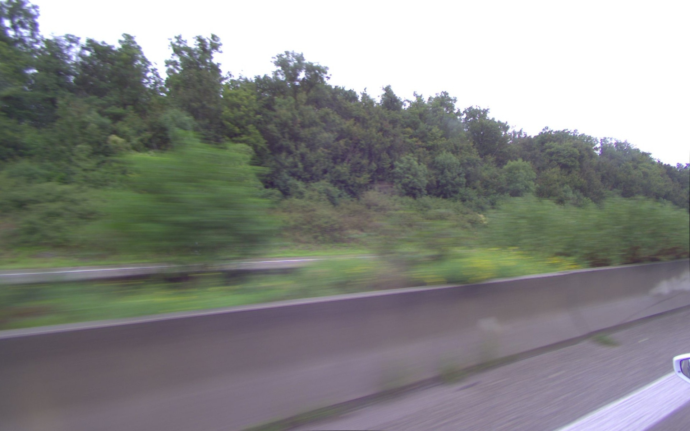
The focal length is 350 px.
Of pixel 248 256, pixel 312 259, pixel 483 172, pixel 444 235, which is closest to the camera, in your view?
pixel 248 256

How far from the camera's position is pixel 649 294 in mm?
5823

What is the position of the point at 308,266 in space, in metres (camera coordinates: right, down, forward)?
(-0.51, 0.60, 4.57)

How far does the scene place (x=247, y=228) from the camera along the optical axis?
13.2 feet

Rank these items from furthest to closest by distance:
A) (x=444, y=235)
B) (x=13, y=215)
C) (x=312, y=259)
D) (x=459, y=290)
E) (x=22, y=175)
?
(x=22, y=175)
(x=13, y=215)
(x=312, y=259)
(x=444, y=235)
(x=459, y=290)

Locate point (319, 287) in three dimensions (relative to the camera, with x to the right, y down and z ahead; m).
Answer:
(-0.30, 0.71, 3.78)

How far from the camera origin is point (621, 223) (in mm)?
6042

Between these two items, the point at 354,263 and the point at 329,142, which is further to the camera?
the point at 329,142

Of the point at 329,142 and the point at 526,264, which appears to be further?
the point at 329,142

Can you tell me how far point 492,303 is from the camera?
3.97 m

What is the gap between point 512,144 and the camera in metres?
61.4

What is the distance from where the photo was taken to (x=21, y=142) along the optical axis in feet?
92.6

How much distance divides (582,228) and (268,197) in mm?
5612

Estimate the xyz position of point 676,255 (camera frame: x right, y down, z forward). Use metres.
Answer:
(6.20, 0.68, 6.67)

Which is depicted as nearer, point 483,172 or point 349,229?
point 349,229

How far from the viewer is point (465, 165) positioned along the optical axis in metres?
46.8

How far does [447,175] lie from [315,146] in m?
17.0

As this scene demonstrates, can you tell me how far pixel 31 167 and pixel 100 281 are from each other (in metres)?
29.5

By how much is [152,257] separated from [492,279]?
144 inches

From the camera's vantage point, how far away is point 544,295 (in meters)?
4.48

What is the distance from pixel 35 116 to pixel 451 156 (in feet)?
149

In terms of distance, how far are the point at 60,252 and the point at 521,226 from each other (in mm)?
6885

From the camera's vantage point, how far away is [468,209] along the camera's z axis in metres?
41.2
